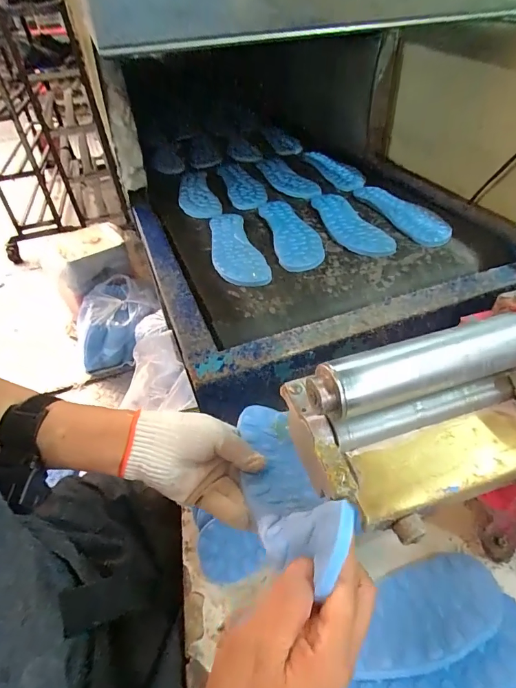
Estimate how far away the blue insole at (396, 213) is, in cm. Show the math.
Endpoints: (365, 186), (446, 243)
Actual size ~ 19.0 cm
Size in pixels = sqrt((446 - 365)**2 + (243 - 186)**2) = 99 px
Focal length ~ 390 px
Depth = focal length * actual size / size in pixels = 390 * 19.0 / 99 = 74.8 cm
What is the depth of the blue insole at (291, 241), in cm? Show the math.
Endpoints: (278, 200), (308, 271)
Actual size ~ 13.9 cm
Size in pixels = sqrt((308 - 278)**2 + (271 - 200)**2) = 77 px
Depth = focal length * actual size / size in pixels = 390 * 13.9 / 77 = 70.4 cm
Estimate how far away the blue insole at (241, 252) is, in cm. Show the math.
Endpoints: (217, 215), (257, 287)
Actual size ~ 14.1 cm
Size in pixels = sqrt((257 - 217)**2 + (287 - 215)**2) = 82 px
Depth = focal length * actual size / size in pixels = 390 * 14.1 / 82 = 67.1 cm
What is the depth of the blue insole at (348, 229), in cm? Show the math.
Endpoints: (315, 196), (388, 256)
Actual size ~ 17.4 cm
Size in pixels = sqrt((388 - 315)**2 + (256 - 196)**2) = 94 px
Depth = focal length * actual size / size in pixels = 390 * 17.4 / 94 = 72.2 cm
